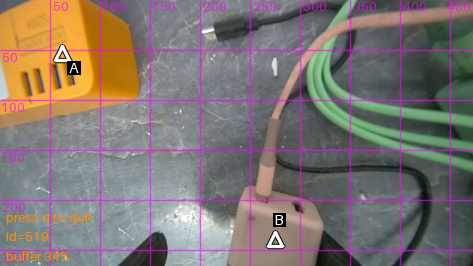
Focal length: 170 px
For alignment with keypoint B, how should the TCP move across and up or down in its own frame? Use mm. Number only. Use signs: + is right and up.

[17, 17]

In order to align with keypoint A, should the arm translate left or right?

left

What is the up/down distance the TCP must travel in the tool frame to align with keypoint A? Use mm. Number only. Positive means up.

84

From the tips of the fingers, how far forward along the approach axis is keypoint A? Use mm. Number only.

37

